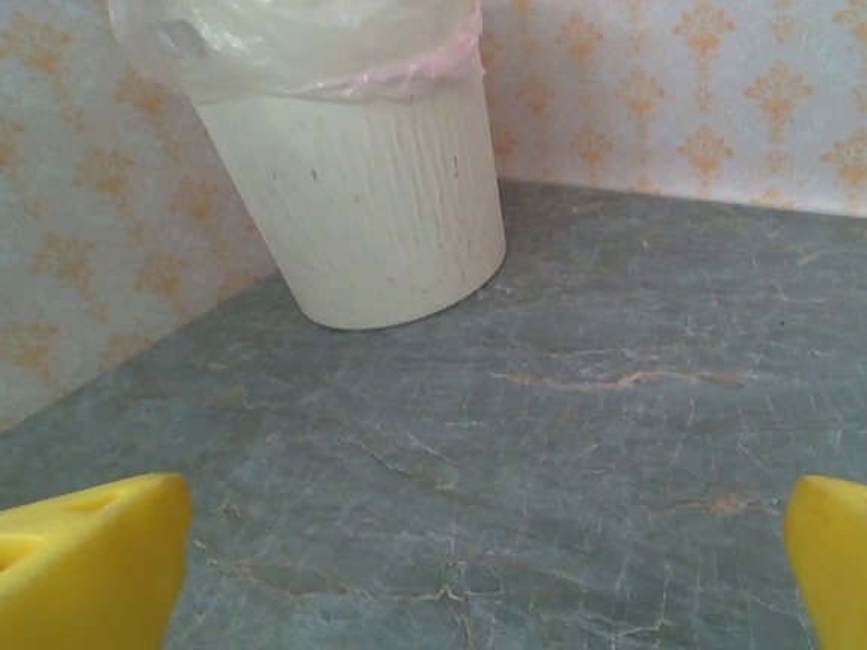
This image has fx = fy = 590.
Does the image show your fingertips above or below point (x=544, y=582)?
Above
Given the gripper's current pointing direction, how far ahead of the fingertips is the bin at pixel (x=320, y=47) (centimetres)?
34.4 centimetres
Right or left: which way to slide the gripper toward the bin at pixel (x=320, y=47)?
Left
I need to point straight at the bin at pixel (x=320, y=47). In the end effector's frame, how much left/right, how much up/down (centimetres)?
Left: 11.1 centimetres, up: 4.3 centimetres
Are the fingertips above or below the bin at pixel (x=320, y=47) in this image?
Below
